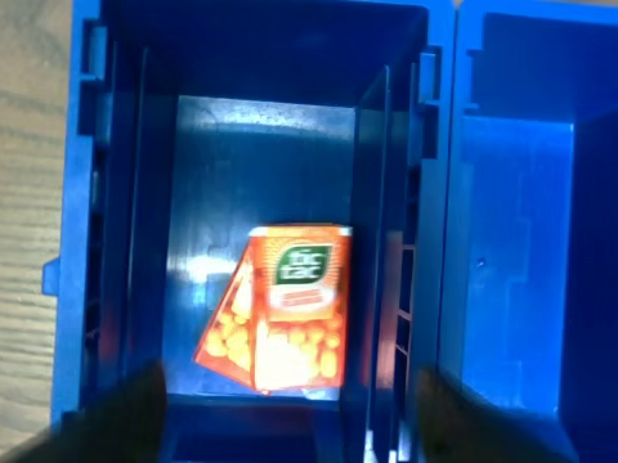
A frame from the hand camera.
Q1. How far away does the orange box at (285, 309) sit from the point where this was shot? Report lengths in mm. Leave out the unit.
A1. 150

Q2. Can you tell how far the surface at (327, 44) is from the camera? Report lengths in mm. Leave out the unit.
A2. 131

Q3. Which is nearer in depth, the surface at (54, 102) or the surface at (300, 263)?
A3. surface at (300, 263)

